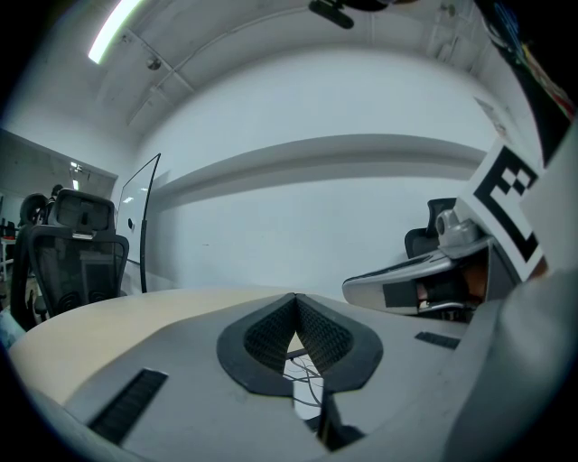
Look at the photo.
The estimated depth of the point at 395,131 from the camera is 0.491 m.
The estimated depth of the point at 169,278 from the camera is 0.954 m.
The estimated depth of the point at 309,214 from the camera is 0.715 m.
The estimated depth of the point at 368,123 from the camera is 0.531 m.
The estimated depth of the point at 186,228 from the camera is 0.942 m.
